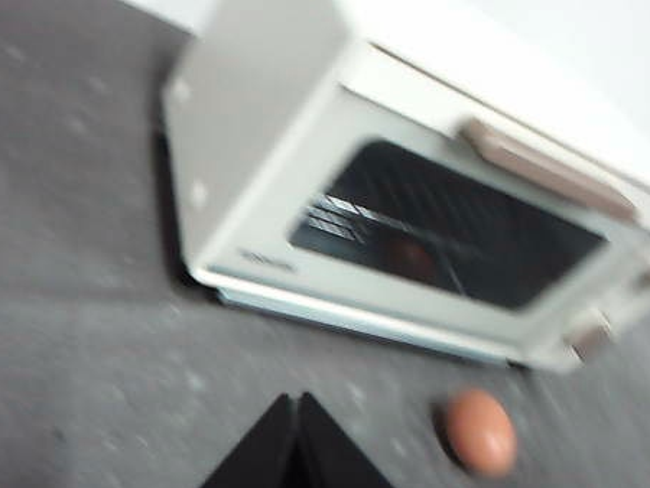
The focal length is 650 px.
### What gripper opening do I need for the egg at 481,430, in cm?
Looks like 4.5 centimeters.

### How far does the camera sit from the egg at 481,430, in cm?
Maybe 44.1 centimeters.

